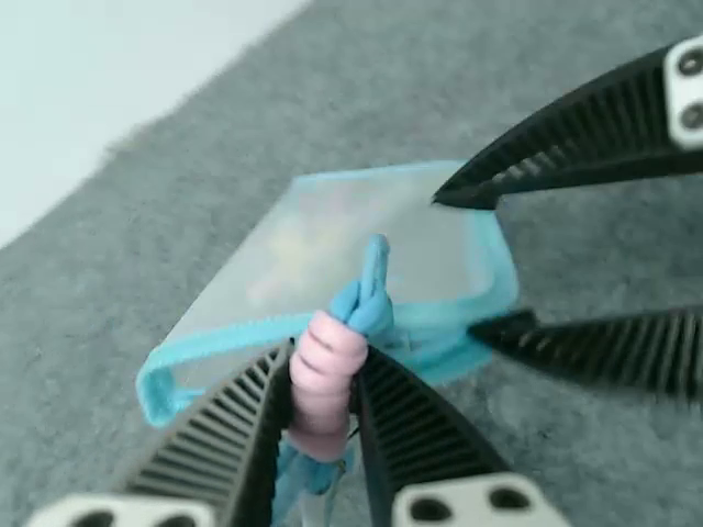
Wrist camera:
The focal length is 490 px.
Point [259, 467] is how far from the camera?
=> approximately 9.0 centimetres
Point [580, 445] — depth?
=> approximately 21.8 centimetres
what is distance of point [114, 335] to the camera
=> approximately 34.5 centimetres
How far is point [93, 57] from where the picture was taken?
=> approximately 42.5 centimetres
How far away from the viewer does point [219, 99] sit?
=> approximately 43.0 centimetres
Guess how far point [506, 154] is from the lens.
=> approximately 13.2 centimetres
Estimate how far from the lens point [394, 482] is.
=> approximately 8.0 centimetres
what's the real distance point [93, 57] to point [394, 482]
=> approximately 46.5 centimetres
